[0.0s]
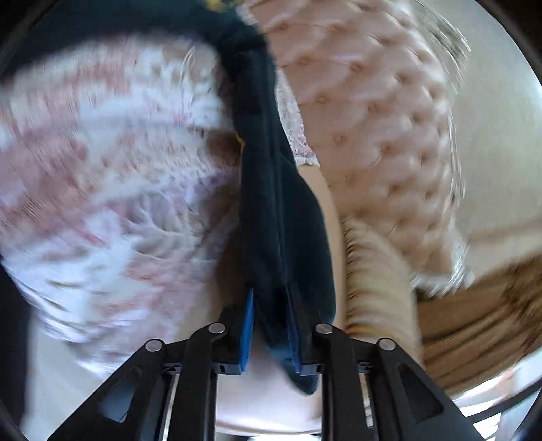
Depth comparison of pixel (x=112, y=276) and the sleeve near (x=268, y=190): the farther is the sleeve near (x=268, y=190).
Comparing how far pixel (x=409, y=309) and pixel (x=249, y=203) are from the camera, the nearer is pixel (x=249, y=203).
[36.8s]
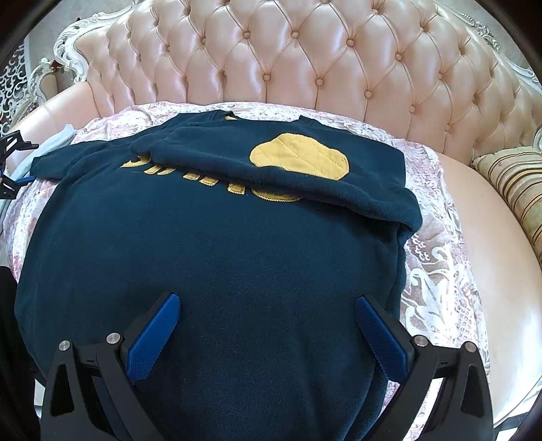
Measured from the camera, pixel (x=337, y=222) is fourteen centimetres away.
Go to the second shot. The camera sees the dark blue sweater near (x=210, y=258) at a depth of twelve centimetres.
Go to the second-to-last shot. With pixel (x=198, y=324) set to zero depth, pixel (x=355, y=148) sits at forty-five centimetres.
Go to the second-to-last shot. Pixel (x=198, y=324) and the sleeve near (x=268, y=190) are nine centimetres apart.
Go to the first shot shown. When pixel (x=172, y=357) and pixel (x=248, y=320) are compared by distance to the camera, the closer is pixel (x=172, y=357).
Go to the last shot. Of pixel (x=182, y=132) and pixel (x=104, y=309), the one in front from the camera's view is pixel (x=104, y=309).
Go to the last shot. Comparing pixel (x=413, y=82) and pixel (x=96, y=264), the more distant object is pixel (x=413, y=82).
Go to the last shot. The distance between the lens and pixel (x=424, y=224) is seventeen centimetres.
